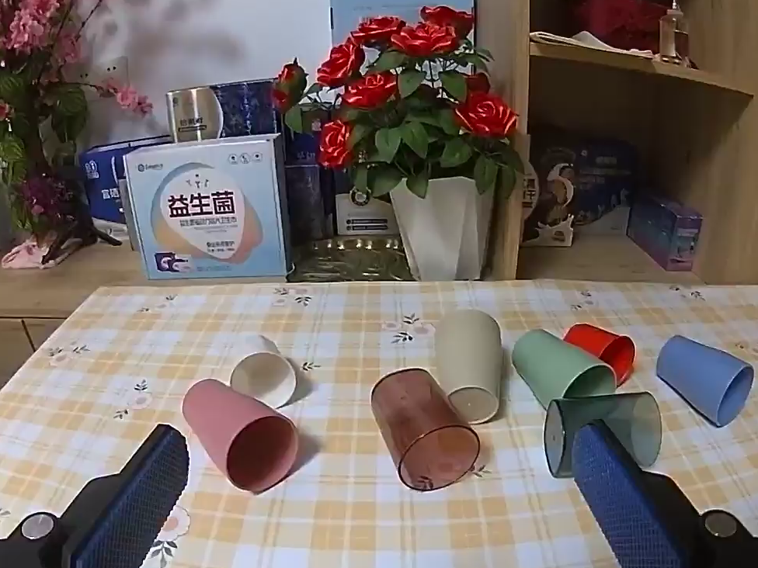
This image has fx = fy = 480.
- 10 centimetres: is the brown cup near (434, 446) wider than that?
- No
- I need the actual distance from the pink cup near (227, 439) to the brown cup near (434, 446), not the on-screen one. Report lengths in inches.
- About 6.2 inches, straight-line.
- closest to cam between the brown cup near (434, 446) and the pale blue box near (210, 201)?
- Should be the brown cup.
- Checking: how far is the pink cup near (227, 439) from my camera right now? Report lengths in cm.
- 33.8 centimetres or so.
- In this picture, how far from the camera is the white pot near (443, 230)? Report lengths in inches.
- Depth: 27.4 inches.
